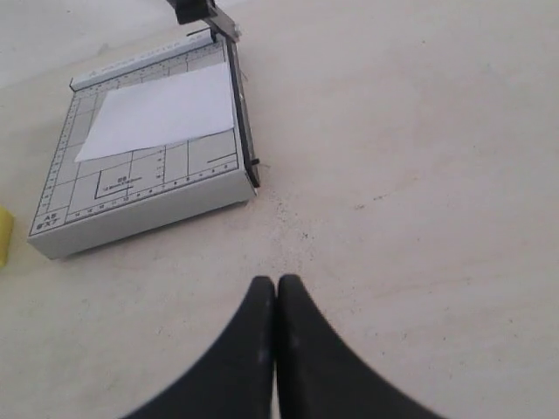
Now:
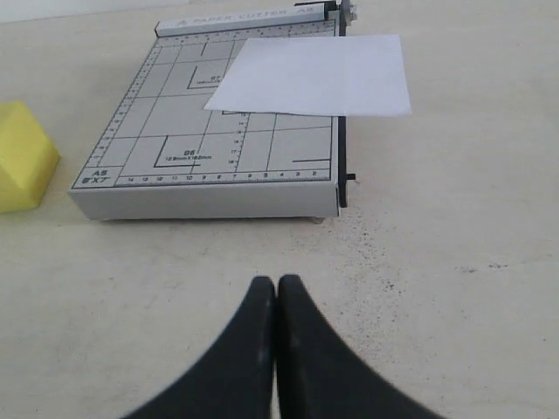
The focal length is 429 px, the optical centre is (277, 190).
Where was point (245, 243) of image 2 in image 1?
[188, 239]
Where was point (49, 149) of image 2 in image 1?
[2, 213]
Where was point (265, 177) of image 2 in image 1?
[188, 181]
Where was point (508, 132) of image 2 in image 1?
[375, 94]
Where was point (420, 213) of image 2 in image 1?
[319, 175]
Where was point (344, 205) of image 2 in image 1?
[257, 185]
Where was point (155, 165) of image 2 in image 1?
[96, 197]
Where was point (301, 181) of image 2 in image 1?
[217, 175]
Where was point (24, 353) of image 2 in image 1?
[24, 380]
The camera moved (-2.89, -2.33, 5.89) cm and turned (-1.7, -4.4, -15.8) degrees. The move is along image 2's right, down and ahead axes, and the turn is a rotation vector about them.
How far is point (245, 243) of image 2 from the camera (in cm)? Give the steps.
In image 1: (188, 239)
Lens distortion: small
Corrected for the turn = (188, 239) rotated by (1.7, 4.4, 15.8) degrees = (214, 205)
Disparity in y = 205 − 243 = -38 px
Pixels from centre = 205 − 190 = 15 px
Depth = (focal length × move down − pixels from centre × move ahead) / disparity = (429 × (-2.33) − 15 × 5.89) / (-38) = (-999.57 − 88.35) / (-38) = -1087.92 / (-38) = 28.6 cm
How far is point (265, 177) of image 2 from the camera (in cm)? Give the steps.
In image 1: (188, 181)
Lens distortion: small
Corrected for the turn = (188, 181) rotated by (1.7, 4.4, 15.8) degrees = (229, 149)
Disparity in x = 229 − 265 = -36 px
Pixels from centre = 229 − 277 = -48 px
Depth = (focal length × move right − pixels from centre × move ahead) / disparity = (429 × (-2.89) − (-48) × 5.89) / (-36) = (-1239.81 − (-282.72)) / (-36) = -957.09 / (-36) = 26.6 cm
